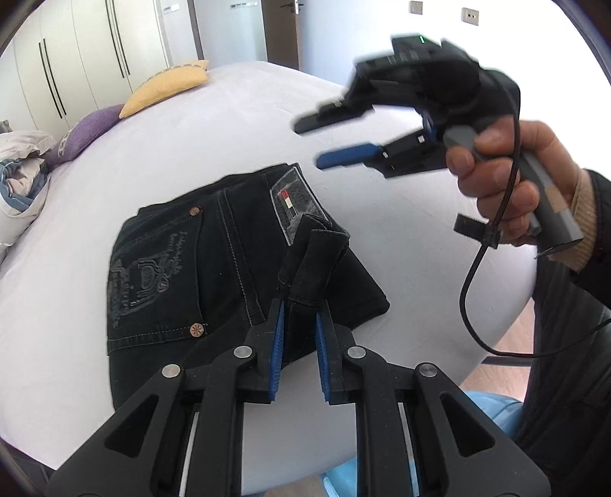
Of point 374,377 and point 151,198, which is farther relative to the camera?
point 151,198

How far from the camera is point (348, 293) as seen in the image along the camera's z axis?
169 mm

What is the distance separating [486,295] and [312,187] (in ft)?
0.716

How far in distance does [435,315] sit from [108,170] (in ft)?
2.011

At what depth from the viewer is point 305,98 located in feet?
1.498

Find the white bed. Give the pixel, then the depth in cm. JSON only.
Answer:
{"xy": [229, 126], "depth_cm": 38.9}

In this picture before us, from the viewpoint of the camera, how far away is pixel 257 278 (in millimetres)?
166

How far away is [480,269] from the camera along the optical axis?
0.624 feet

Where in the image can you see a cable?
(463,296)

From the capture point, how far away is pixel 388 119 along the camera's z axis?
0.392 m

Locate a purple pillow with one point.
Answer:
(82, 136)

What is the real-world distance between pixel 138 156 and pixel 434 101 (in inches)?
19.94

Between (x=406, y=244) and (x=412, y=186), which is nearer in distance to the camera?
(x=406, y=244)

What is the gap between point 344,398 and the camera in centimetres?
6.5

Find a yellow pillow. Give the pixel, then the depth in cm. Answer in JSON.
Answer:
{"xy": [168, 86], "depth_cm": 59.9}

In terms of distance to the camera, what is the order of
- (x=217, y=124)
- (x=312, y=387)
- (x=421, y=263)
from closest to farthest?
(x=312, y=387) → (x=421, y=263) → (x=217, y=124)

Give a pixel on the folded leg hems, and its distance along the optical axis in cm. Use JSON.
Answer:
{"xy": [317, 264], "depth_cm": 11.7}

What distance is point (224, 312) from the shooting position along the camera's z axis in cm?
15.2

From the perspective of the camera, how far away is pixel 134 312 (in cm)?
14.9

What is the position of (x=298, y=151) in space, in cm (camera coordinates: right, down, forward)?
(-0.8, -13.9, 31.4)

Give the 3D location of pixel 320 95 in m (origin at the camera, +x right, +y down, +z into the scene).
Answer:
(0.037, -0.357, 0.464)

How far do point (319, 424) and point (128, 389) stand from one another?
14.4cm
